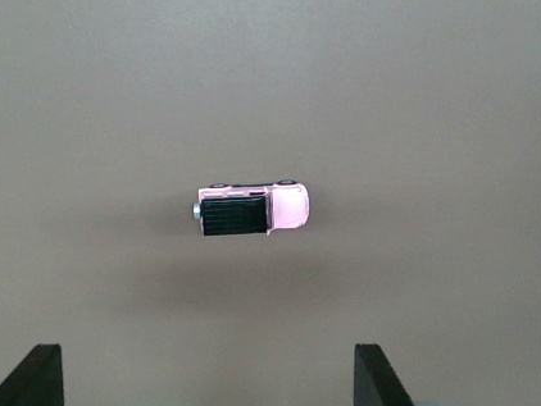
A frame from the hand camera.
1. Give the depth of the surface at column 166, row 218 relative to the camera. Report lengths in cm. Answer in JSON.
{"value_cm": 59.1}
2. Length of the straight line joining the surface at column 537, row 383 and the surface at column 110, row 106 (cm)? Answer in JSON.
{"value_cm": 63.3}
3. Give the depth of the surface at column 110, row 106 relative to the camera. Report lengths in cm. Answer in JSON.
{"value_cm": 55.5}
